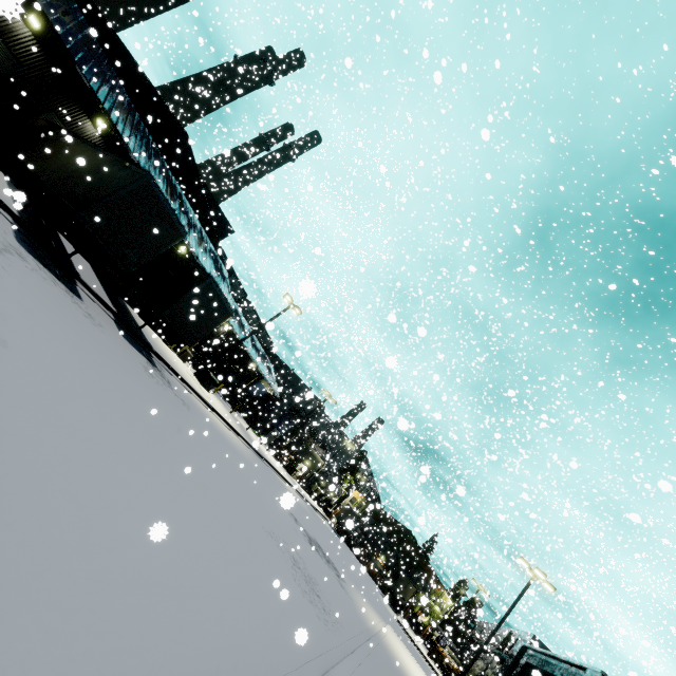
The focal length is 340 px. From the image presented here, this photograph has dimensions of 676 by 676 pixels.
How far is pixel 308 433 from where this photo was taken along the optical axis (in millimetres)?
61219

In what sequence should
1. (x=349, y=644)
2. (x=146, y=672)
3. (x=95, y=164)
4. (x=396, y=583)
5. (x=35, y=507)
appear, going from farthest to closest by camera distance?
(x=396, y=583), (x=95, y=164), (x=349, y=644), (x=35, y=507), (x=146, y=672)

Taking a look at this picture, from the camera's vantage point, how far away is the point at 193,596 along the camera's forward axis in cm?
543

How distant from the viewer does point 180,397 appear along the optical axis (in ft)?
53.9

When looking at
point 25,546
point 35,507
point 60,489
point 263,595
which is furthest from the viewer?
point 263,595

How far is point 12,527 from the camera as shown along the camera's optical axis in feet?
11.1

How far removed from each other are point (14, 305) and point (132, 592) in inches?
251

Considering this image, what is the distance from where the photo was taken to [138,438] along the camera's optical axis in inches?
317

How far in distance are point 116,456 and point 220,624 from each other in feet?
11.3

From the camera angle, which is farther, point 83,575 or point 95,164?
point 95,164

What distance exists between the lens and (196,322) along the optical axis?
16.6 m

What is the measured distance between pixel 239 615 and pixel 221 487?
5.66 meters

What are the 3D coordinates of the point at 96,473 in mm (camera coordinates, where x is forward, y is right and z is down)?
(5406, -3860, 2171)

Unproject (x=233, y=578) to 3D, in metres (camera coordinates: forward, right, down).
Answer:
(7.30, -2.25, 5.19)

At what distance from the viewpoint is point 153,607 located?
173 inches

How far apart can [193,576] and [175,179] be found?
93.4 feet

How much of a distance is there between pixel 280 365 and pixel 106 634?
53414 mm

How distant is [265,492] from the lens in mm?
19375

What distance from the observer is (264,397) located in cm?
5312

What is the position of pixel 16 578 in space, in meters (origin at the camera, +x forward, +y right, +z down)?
(3.08, -2.93, 2.19)

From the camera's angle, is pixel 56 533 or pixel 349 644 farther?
pixel 349 644

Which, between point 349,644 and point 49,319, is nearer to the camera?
point 49,319

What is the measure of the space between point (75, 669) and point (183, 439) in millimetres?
9092
